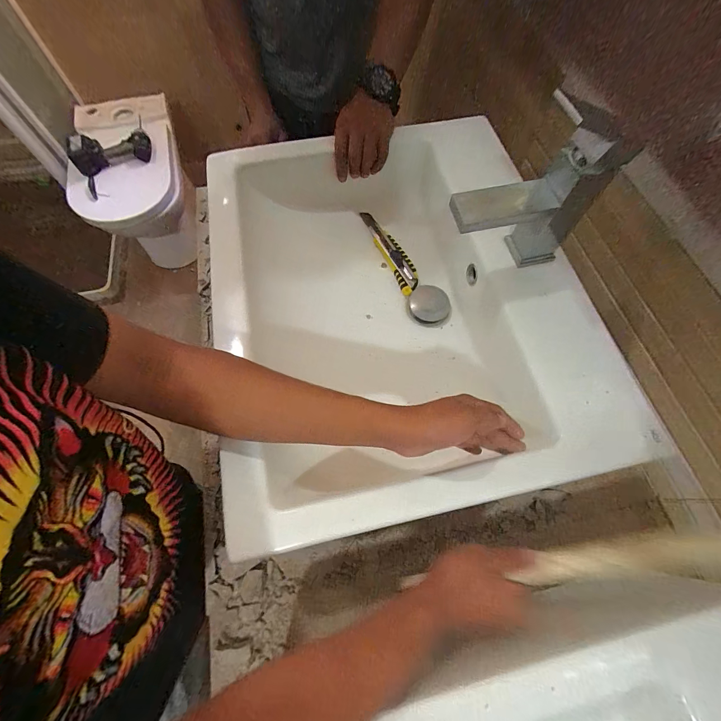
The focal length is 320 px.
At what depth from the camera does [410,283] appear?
0.534 meters

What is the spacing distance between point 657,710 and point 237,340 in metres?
0.587

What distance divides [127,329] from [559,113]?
69.4 cm

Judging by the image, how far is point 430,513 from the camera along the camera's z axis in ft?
1.013

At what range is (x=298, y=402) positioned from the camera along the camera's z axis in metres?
0.295

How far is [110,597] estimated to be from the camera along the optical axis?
23.8cm

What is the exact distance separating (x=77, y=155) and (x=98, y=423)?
5.353ft

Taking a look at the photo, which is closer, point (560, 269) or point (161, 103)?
point (560, 269)

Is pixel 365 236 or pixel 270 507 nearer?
pixel 270 507

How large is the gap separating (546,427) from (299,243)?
0.480 metres

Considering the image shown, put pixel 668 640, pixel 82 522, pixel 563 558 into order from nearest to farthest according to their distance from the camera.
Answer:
1. pixel 82 522
2. pixel 563 558
3. pixel 668 640

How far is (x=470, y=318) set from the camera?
48.4 cm

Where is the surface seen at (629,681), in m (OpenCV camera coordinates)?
(0.276, 0.330, 0.331)

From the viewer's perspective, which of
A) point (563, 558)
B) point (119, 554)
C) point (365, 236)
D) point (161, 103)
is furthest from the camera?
point (161, 103)

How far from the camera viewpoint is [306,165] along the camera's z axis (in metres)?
0.528

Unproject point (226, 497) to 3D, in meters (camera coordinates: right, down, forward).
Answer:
(-0.131, 0.134, 0.315)

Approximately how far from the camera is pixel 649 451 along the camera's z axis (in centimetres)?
34.0

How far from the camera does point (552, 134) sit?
58.0 cm

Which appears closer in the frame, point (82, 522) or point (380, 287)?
point (82, 522)

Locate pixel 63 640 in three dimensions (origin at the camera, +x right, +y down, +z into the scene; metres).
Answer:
(-0.181, 0.171, 0.197)

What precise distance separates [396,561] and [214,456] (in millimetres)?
294

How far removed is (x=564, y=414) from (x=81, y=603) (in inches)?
17.81

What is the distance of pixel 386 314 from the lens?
519 mm
